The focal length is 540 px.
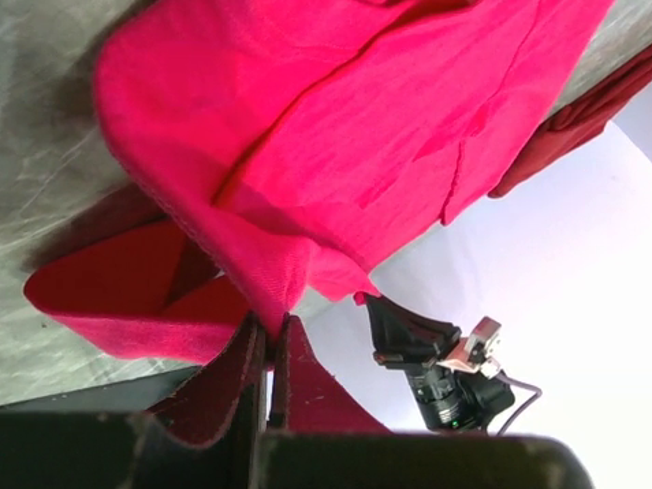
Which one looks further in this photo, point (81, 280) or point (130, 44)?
point (81, 280)

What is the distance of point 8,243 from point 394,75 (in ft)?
0.518

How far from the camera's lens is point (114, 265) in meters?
0.192

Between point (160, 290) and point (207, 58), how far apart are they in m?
0.087

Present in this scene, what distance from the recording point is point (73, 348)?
290 millimetres

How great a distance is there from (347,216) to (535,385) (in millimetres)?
668

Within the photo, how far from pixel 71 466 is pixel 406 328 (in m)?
0.678

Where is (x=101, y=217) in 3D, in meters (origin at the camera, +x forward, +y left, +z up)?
(0.189, 0.081, 0.010)

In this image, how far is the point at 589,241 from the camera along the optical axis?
926 mm

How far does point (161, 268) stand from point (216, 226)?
0.056m

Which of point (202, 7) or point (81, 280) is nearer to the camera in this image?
point (202, 7)

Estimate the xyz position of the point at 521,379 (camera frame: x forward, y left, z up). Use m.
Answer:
(0.912, -0.329, -0.228)

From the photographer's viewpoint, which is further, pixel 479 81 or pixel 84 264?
pixel 479 81

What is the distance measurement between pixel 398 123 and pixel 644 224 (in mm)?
805

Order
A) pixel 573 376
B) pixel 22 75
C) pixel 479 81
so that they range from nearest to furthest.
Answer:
pixel 22 75, pixel 479 81, pixel 573 376

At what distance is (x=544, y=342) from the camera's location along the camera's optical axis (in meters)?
0.914

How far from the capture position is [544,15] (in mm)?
274

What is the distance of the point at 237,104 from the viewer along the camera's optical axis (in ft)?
0.568

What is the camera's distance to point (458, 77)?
0.915ft

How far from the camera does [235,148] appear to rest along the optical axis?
0.653 ft

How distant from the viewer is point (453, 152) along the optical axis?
1.423ft

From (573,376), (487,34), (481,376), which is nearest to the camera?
(487,34)

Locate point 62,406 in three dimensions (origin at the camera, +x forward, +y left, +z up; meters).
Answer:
(0.362, 0.185, -0.114)
